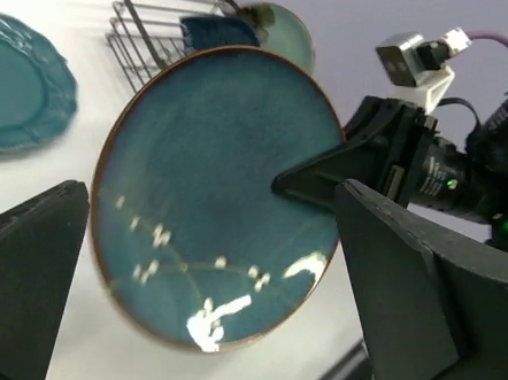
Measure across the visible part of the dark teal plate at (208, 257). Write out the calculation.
Real size ≈ 20.3 cm
Edges: (208, 351), (222, 49)
Size in pixels = √((222 − 208)² + (351 − 49)²) = 302 px
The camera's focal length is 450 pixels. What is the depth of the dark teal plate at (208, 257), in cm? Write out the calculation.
Depth = focal length × real size / size in pixels = 450 × 20.3 / 302 = 30.2 cm
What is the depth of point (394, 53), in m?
0.37
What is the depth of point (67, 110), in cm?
54.5
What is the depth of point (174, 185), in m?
0.30
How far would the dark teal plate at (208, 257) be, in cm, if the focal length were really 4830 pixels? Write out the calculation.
Depth = focal length × real size / size in pixels = 4830 × 20.3 / 302 = 324.7 cm
